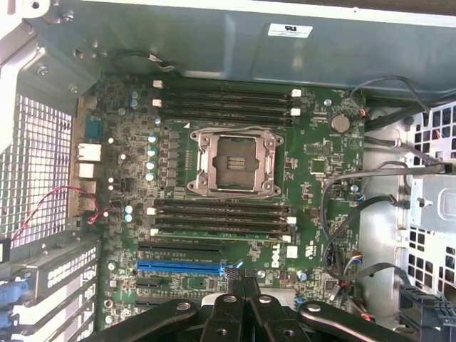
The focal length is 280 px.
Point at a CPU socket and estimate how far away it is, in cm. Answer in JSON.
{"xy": [236, 158], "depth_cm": 31.3}
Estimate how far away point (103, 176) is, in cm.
31.0
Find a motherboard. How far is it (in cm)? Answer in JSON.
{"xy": [212, 171], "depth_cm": 30.6}
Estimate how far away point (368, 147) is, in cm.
33.6
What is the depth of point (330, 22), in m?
0.191
